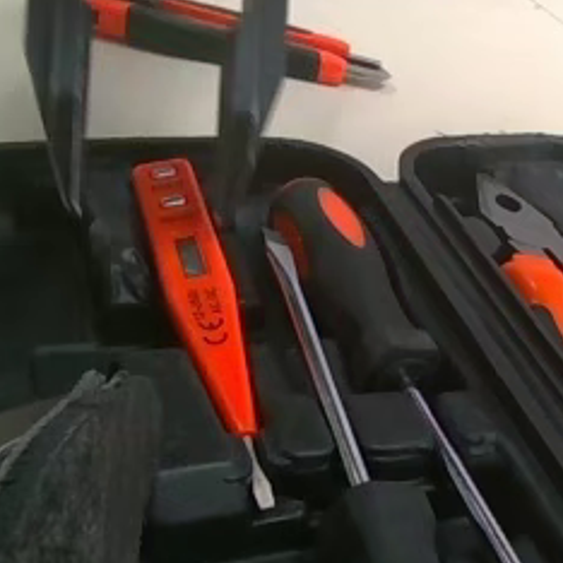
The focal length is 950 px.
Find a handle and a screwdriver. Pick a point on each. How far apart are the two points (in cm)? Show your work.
Handle: at (340, 265), depth ≈ 26.4 cm
Screwdriver: at (191, 265), depth ≈ 25.0 cm
Gap in the image plane ≈ 3.8 cm
Depth gap = 26.4 − 25.0 = 1.4 cm
Distance = √(gap in the image plane² + depth gap²) = √(3.8² + 1.4²) = 4.0 cm
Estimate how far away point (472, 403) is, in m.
0.236
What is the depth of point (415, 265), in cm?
27.5
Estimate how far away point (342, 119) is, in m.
0.400
